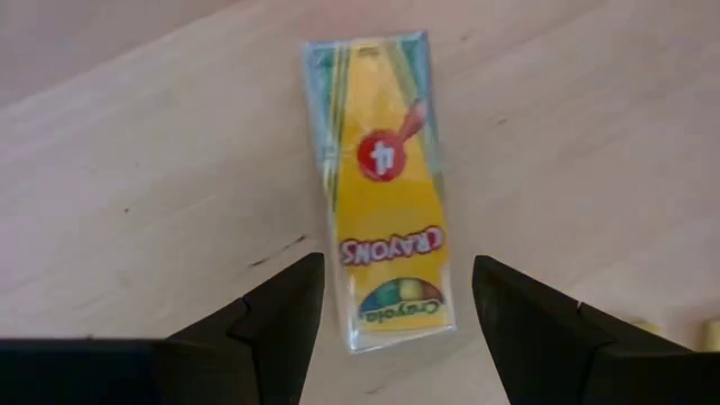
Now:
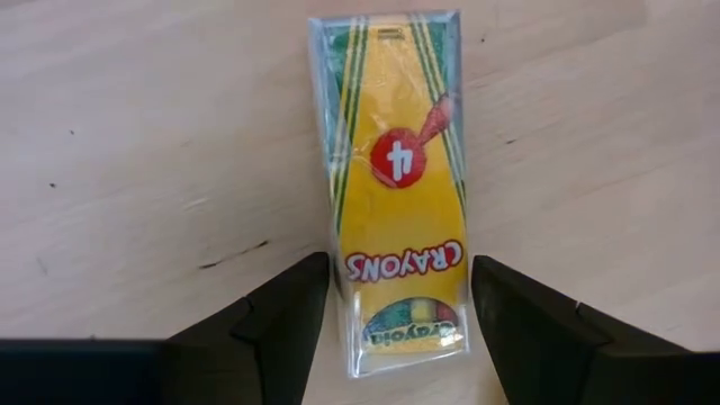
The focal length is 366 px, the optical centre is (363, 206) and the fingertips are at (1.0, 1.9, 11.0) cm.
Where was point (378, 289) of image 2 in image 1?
[370, 271]
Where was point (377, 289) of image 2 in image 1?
[369, 271]
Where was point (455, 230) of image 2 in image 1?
[434, 216]
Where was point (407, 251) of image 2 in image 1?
[393, 236]
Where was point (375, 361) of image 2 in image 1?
[370, 337]
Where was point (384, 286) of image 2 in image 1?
[374, 268]
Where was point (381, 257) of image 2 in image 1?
[371, 242]
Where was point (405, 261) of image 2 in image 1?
[392, 245]
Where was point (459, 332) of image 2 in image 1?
[445, 310]
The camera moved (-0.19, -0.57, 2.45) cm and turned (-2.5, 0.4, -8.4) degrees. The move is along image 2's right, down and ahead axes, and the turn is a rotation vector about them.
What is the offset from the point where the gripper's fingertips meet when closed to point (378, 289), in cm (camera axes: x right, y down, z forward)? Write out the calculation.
In image 1: (370, 271)
Lens distortion: small
Corrected for the turn = (370, 271) rotated by (2.5, -0.4, 8.4) degrees = (359, 255)
Disparity in y = 255 − 289 = -34 px
Pixels from centre = 255 − 206 = 49 px
Depth = (focal length × move down − pixels from centre × move ahead) ÷ disparity = (366 × (-0.57) − 49 × 2.45) ÷ (-34) = (-208.62 − 120.05) ÷ (-34) = -328.67 ÷ (-34) = 9.7 cm
Right of the camera = (x − centre x) × depth ÷ focal length = (378 − 363) × 9.7 ÷ 366 = 0.4 cm
Down from the camera = (y − centre y) × depth ÷ focal length = (289 − 206) × 9.7 ÷ 366 = 2.2 cm
Offset = (right, down, depth) − fingertips = (0.4, 2.2, 9.7) − (1.0, 1.9, 11.0) = (-0.6, 0.3, -1.3) cm
Is that point where the fingertips would close? yes
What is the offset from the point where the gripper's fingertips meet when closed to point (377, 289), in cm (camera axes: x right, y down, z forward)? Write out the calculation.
In image 1: (369, 271)
Lens distortion: small
Corrected for the turn = (369, 271) rotated by (2.5, -0.4, 8.4) degrees = (358, 255)
Disparity in y = 255 − 289 = -34 px
Pixels from centre = 255 − 206 = 49 px
Depth = (focal length × move down − pixels from centre × move ahead) ÷ disparity = (366 × (-0.57) − 49 × 2.45) ÷ (-34) = (-208.62 − 120.05) ÷ (-34) = -328.67 ÷ (-34) = 9.7 cm
Right of the camera = (x − centre x) × depth ÷ focal length = (377 − 363) × 9.7 ÷ 366 = 0.4 cm
Down from the camera = (y − centre y) × depth ÷ focal length = (289 − 206) × 9.7 ÷ 366 = 2.2 cm
Offset = (right, down, depth) − fingertips = (0.4, 2.2, 9.7) − (1.0, 1.9, 11.0) = (-0.6, 0.3, -1.3) cm
Is that point where the fingertips would close? yes
